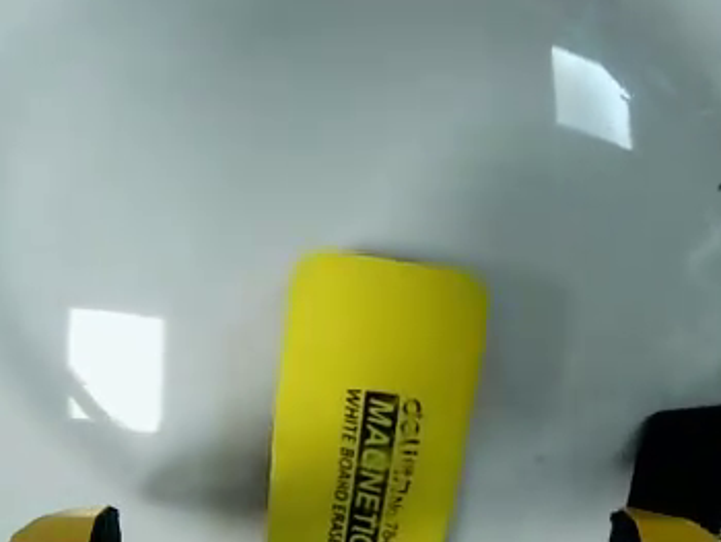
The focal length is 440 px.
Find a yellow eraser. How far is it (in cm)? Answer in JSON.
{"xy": [384, 334], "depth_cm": 10.2}
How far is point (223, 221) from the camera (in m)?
0.123
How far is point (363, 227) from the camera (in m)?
0.127
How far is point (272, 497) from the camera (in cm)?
10.2
